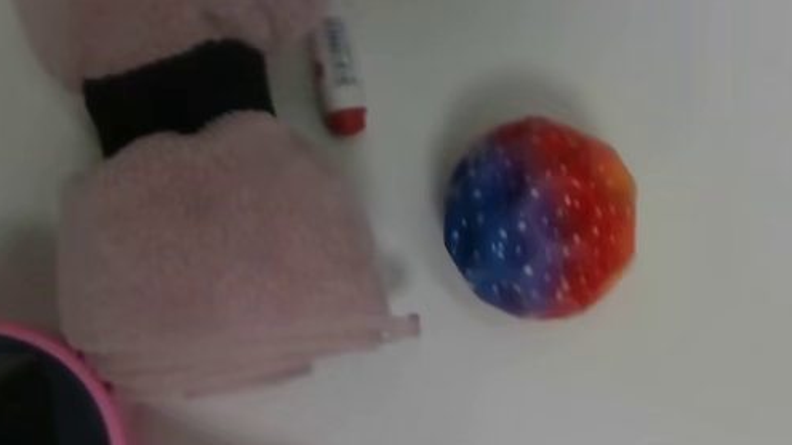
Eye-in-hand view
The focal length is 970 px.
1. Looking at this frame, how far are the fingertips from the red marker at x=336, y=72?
9.4 inches
